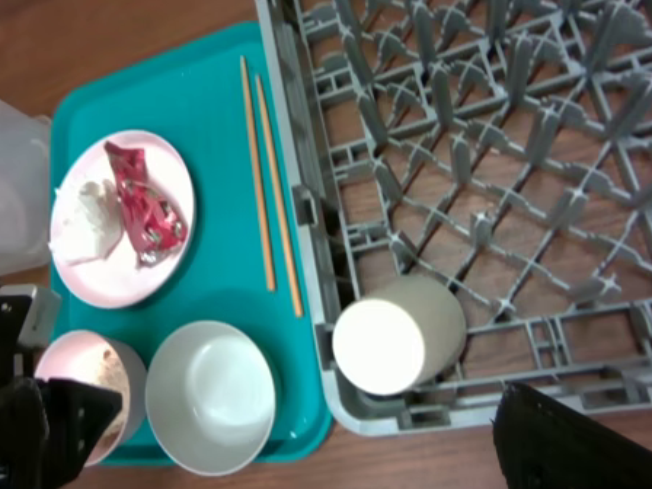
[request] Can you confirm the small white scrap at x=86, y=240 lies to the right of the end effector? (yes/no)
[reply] no
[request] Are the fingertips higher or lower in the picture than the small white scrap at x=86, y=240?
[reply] In the picture, the fingertips appear lower than the small white scrap at x=86, y=240.
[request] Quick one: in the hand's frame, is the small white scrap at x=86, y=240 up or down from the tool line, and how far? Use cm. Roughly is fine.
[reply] Move 14cm down.
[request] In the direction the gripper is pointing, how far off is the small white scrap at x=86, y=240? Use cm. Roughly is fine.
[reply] 37cm more.
